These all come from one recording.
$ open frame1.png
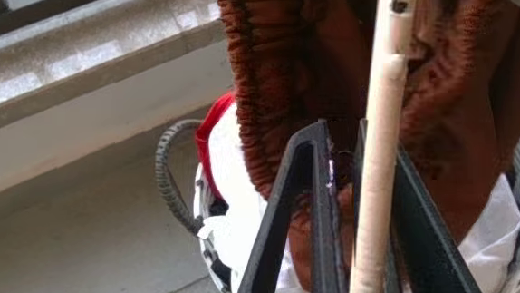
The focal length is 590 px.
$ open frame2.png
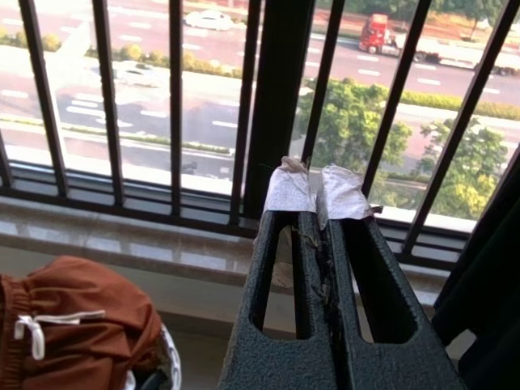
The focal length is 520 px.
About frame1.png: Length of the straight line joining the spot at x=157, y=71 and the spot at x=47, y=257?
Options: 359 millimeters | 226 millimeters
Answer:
359 millimeters
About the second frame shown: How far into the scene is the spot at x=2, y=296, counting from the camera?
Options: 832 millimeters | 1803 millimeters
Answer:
832 millimeters
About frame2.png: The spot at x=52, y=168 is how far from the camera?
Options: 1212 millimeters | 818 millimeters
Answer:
1212 millimeters
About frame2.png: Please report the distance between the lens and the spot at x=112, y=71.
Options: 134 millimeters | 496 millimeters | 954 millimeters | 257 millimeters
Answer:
954 millimeters
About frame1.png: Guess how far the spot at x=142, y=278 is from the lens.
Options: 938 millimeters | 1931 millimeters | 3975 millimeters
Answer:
938 millimeters
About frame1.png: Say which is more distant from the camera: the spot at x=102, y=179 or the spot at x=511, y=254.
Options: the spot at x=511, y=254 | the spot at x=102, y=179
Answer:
the spot at x=102, y=179
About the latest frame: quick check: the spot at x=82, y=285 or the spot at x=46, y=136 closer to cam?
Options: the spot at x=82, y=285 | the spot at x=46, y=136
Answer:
the spot at x=82, y=285
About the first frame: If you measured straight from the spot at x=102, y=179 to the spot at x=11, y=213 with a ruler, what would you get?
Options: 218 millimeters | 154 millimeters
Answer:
154 millimeters
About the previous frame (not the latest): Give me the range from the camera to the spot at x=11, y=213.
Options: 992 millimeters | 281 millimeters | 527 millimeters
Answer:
992 millimeters
